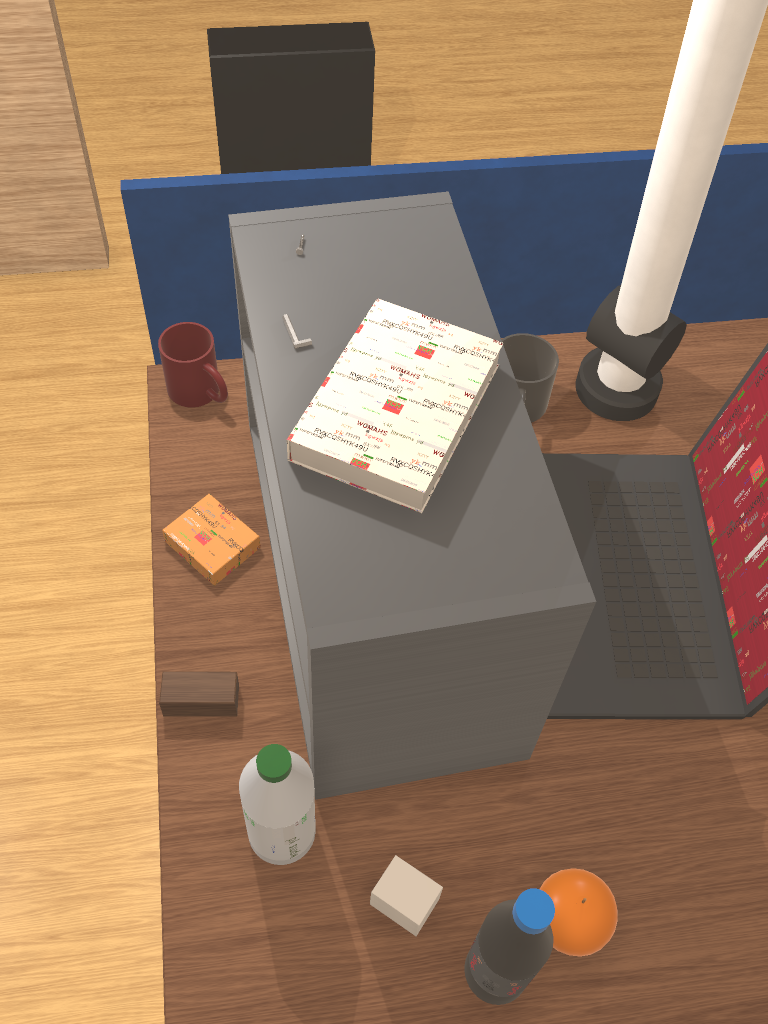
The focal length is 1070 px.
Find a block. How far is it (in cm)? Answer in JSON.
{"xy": [405, 895], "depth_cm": 100.3}
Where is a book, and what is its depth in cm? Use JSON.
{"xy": [395, 404], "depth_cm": 91.3}
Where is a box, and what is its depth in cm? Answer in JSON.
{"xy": [211, 539], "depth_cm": 123.3}
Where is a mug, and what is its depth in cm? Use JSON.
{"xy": [191, 375], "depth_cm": 132.3}
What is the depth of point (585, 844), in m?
1.081
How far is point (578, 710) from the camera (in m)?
1.149
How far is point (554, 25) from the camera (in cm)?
345.2
